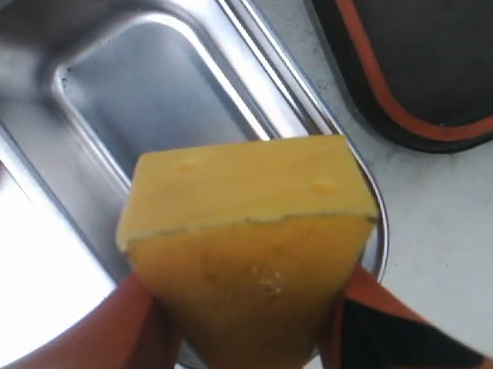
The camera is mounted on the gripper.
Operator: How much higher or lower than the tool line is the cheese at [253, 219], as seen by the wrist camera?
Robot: 3.4 cm up.
